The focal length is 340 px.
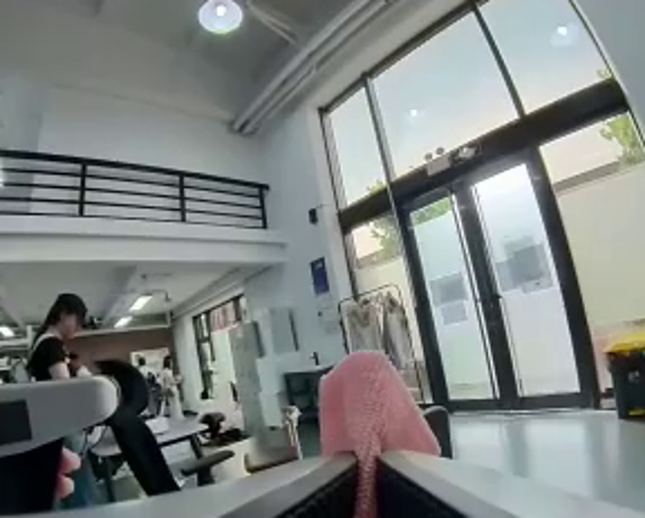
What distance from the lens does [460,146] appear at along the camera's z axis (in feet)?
10.251

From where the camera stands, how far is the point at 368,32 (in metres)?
3.736

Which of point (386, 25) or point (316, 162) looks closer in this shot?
point (386, 25)

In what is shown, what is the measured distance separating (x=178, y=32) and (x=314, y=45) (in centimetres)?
204.3

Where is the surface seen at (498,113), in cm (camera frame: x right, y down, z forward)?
(162.7, -142.6, 286.5)

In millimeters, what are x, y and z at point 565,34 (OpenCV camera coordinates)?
(2091, -2093, 2322)

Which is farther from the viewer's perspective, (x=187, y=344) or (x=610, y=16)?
(x=187, y=344)

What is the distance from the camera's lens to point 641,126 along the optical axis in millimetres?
1787

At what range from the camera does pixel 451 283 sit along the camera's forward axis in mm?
3215

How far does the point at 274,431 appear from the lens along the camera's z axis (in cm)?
407.9

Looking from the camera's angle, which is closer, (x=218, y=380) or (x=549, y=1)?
(x=549, y=1)

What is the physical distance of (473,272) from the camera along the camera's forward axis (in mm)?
3026

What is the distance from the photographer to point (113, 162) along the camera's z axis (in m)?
3.878

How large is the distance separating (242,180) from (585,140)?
430.2 centimetres

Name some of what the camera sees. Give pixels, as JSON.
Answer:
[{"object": "cloth", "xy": [372, 395]}]

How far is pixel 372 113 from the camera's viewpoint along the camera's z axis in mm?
4056

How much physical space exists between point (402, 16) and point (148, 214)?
3.738m

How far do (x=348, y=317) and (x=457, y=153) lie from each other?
211.9 centimetres
